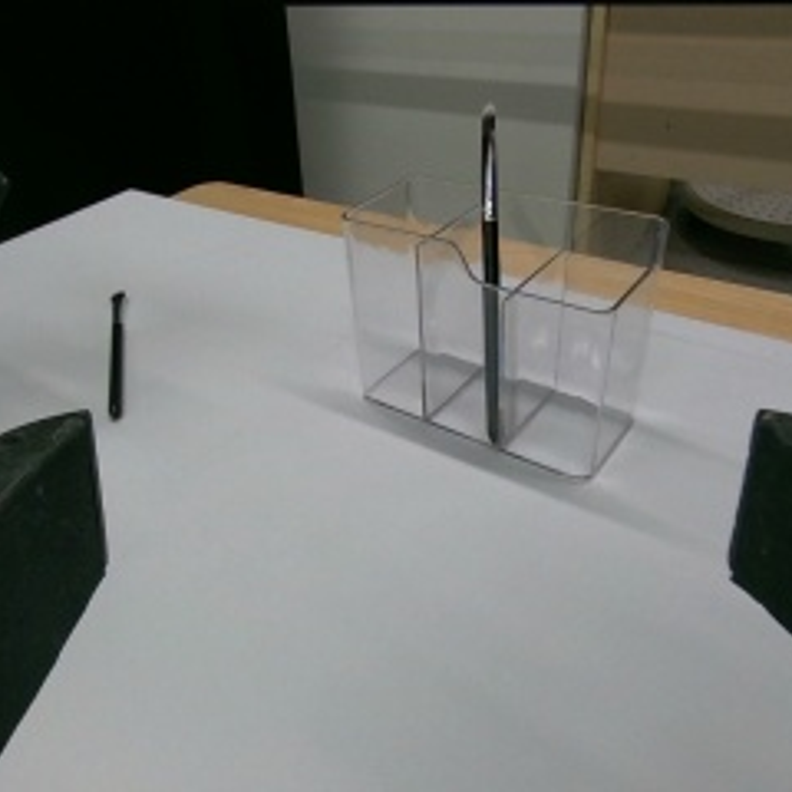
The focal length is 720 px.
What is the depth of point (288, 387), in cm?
39.7
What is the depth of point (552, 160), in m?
1.501
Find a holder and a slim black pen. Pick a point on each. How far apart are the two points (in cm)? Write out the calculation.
Holder: at (579, 252), depth ≈ 31.6 cm
Slim black pen: at (490, 321), depth ≈ 29.8 cm
Gap across the image ≈ 5.4 cm
Depth gap = 31.6 - 29.8 = 1.8 cm
Straight-line distance = √(gap across the image² + depth gap²) = √(5.4² + 1.8²) = 5.7 cm
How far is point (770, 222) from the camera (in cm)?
168.8
